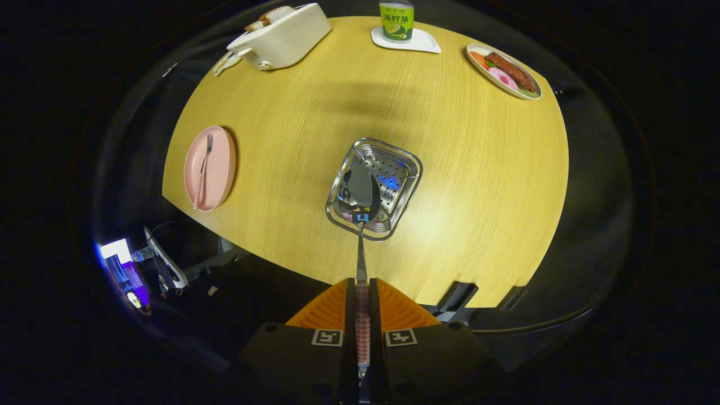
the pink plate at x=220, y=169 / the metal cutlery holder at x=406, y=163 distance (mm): 364
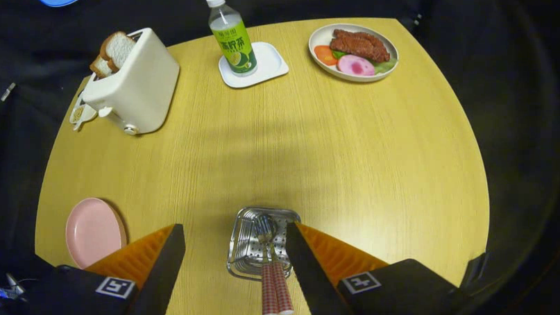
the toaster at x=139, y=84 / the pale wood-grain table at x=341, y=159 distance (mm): 382
